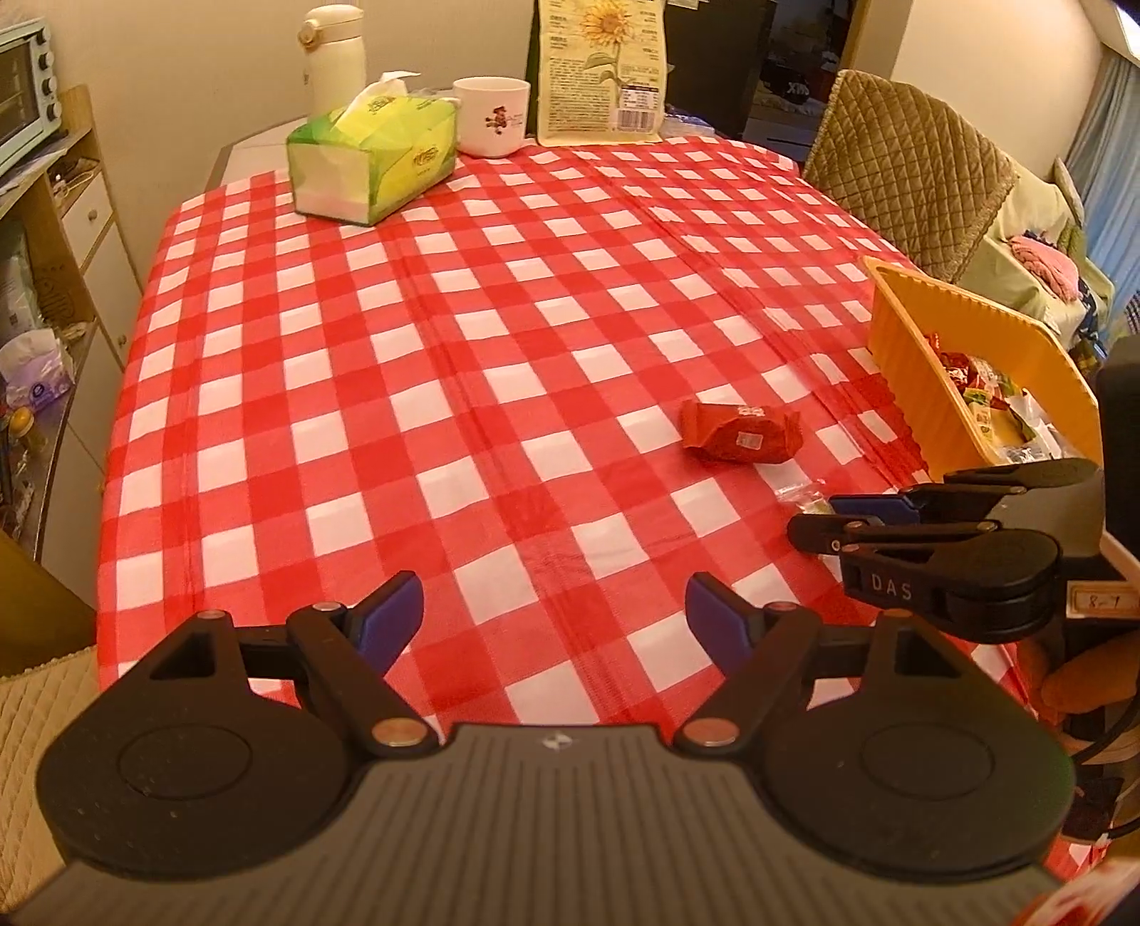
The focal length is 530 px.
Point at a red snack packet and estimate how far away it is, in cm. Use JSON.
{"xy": [722, 432], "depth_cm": 26.0}
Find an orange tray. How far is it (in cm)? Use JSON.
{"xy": [916, 365], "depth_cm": 29.2}
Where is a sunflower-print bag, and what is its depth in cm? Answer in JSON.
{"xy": [603, 65], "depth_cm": 53.3}
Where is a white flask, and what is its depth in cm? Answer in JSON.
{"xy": [330, 36], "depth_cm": 36.8}
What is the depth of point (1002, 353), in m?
0.37
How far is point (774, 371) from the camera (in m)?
0.33
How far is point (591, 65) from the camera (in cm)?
52.6
